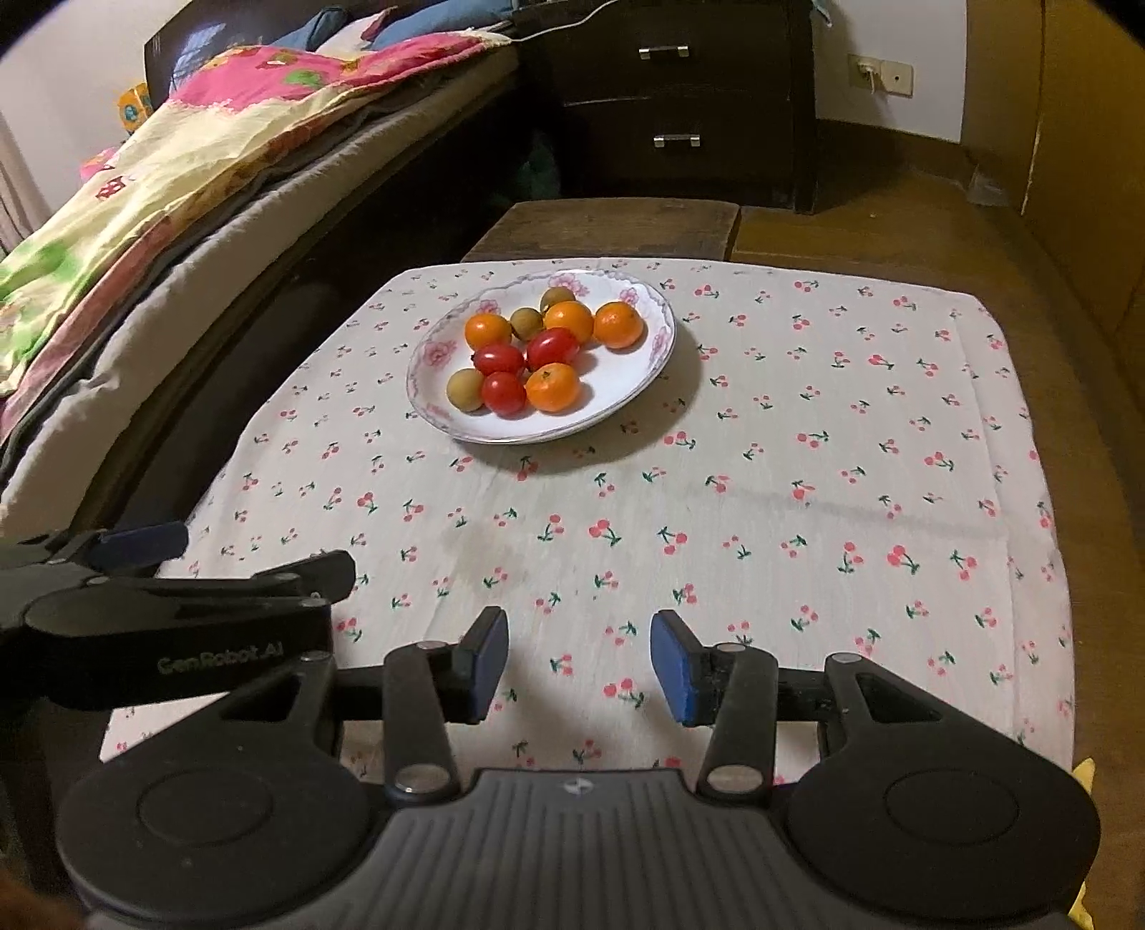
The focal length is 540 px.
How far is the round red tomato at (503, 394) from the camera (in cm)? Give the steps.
Physical size ≈ 3.0 cm
Edge pixels: (490, 374), (515, 412)
Apparent size = √((515 - 490)² + (412 - 374)²) = 45 px
Depth = focal length · physical size / apparent size = 540 · 3.0 / 45 = 36.0 cm
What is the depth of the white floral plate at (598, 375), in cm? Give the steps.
Physical size ≈ 18.4 cm
Edge pixels: (411, 404), (671, 311)
Apparent size = √((671 - 411)² + (404 - 311)²) = 276 px
Depth = focal length · physical size / apparent size = 540 · 18.4 / 276 = 36.0 cm
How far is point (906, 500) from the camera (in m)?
0.257
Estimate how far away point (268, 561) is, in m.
0.323
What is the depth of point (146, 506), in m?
0.335
